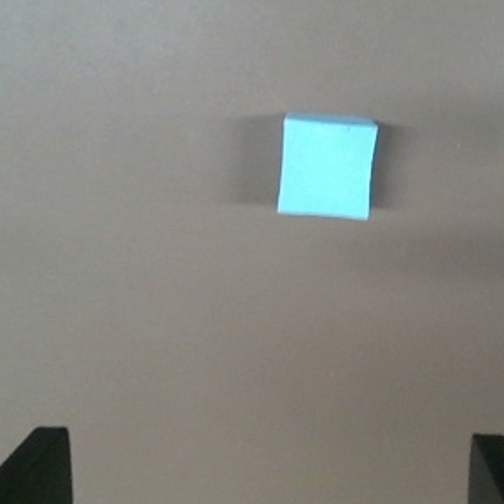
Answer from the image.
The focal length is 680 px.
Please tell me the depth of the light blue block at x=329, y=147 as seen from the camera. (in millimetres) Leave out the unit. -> 424
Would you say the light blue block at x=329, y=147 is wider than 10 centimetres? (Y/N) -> N
